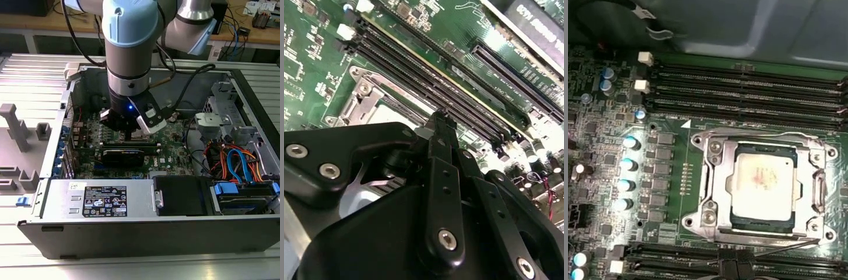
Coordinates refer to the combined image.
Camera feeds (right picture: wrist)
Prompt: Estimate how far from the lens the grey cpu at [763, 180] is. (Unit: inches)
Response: ~7.6 in

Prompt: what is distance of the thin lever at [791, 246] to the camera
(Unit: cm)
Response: ~19.2 cm

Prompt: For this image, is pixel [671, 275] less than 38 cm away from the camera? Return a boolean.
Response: true

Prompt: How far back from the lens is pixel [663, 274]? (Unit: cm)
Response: ~18.6 cm

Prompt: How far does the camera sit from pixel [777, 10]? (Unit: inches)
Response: ~6.2 in

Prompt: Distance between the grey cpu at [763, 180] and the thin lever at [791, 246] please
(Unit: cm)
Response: ~4.7 cm

